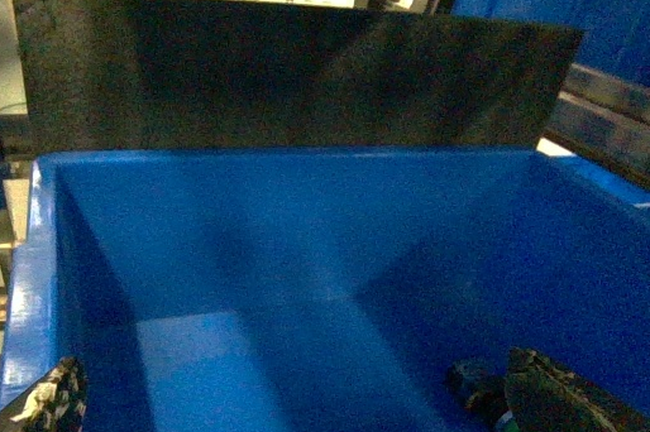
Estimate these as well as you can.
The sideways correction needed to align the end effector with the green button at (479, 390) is 6.9in right.
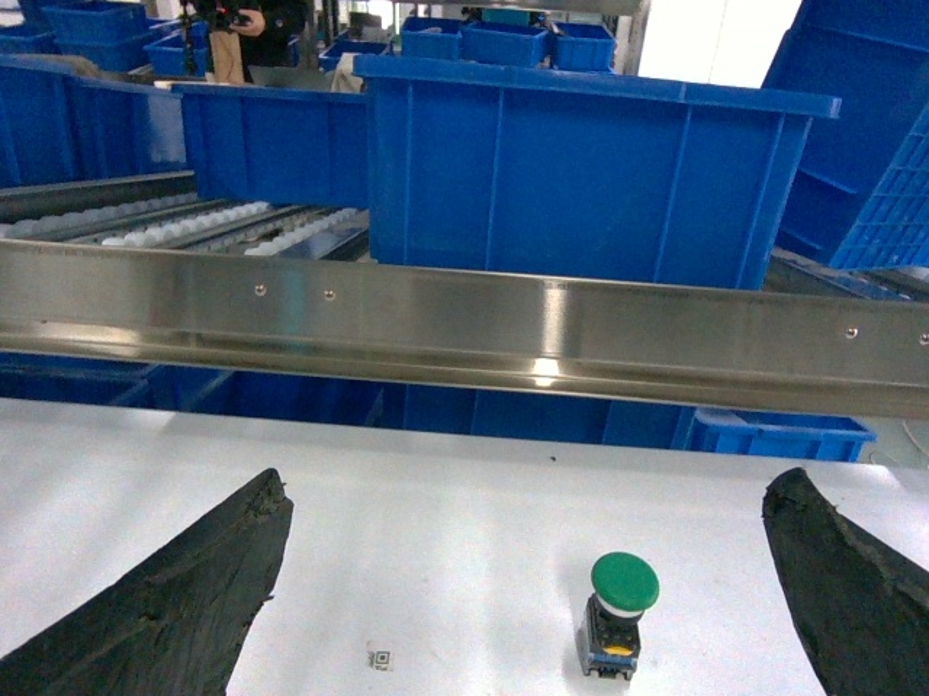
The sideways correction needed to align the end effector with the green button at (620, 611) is 2.8in right.
